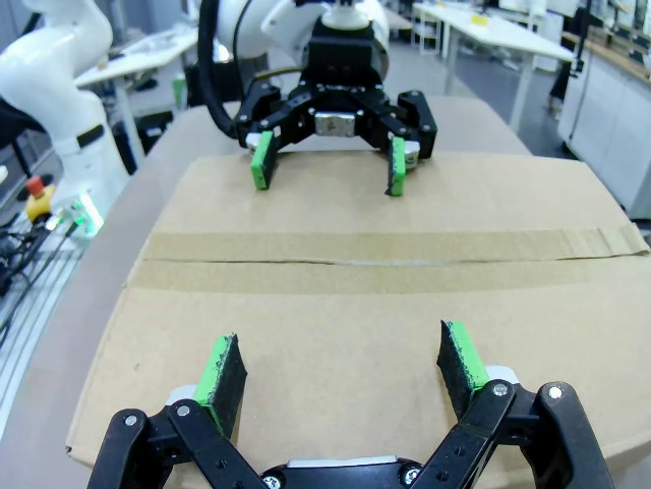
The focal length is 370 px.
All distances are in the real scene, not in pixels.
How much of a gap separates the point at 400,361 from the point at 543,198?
167 millimetres

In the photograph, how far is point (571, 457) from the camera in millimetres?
62

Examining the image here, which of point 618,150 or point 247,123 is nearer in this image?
point 247,123

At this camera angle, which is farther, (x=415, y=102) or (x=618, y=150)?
(x=618, y=150)

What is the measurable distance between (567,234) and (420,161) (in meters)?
0.122

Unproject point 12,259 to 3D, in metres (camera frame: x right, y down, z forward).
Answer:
(-0.616, 0.012, 0.540)

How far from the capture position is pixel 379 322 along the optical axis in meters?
0.160

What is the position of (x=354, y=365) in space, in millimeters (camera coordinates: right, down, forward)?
(11, 45, 144)

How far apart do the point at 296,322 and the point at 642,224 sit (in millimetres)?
2439

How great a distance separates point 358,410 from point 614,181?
95.61 inches

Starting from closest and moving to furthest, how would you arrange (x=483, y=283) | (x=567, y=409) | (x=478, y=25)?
(x=567, y=409), (x=483, y=283), (x=478, y=25)

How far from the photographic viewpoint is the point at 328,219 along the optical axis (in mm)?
219

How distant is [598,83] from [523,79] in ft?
2.766

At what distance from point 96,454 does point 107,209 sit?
1.907 feet

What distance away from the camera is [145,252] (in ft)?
0.691

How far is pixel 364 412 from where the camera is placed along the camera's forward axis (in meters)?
0.129

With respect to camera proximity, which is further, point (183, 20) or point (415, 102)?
point (183, 20)

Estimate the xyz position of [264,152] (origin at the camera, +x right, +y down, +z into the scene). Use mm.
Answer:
(-41, -68, 243)

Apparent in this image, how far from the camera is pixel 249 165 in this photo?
0.278 m

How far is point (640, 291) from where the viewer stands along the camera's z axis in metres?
0.158

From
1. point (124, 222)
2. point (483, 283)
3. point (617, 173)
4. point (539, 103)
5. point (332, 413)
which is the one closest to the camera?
point (332, 413)

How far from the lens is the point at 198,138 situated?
1.819 feet

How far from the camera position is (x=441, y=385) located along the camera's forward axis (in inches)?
5.34
